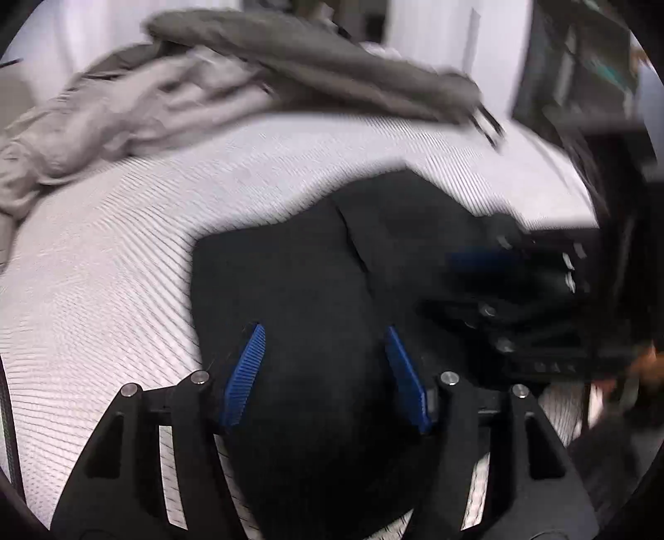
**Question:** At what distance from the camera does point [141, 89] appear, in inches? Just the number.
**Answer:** 13.3

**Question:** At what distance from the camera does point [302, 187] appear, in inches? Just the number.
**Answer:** 13.3

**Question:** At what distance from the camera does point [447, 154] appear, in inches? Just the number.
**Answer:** 18.3

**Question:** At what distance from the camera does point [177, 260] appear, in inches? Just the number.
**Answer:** 9.4

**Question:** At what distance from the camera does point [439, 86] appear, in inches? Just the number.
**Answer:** 18.9

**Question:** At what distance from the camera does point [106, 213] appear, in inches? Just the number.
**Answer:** 11.4

